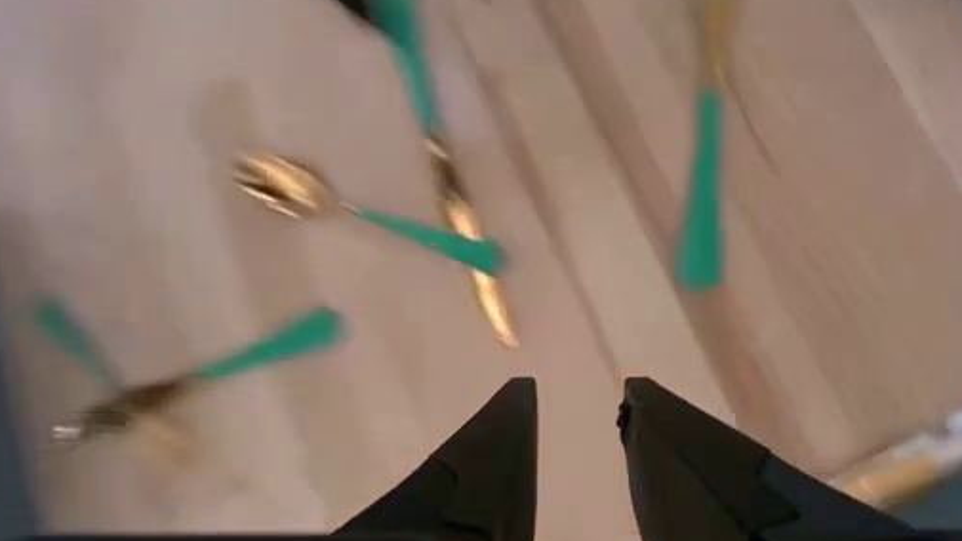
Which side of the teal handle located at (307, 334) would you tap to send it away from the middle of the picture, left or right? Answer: right
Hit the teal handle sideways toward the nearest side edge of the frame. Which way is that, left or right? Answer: left
